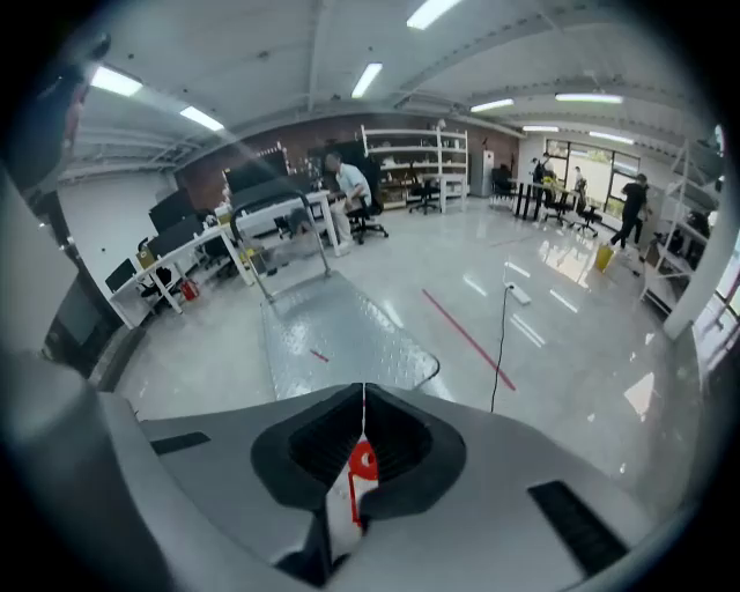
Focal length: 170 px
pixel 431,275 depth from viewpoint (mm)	1427
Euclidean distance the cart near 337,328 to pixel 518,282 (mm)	1488
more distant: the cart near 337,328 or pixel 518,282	pixel 518,282
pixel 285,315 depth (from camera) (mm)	1000
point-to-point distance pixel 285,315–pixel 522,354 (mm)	1382
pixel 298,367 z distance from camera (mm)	707
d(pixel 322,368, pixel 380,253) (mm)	1487
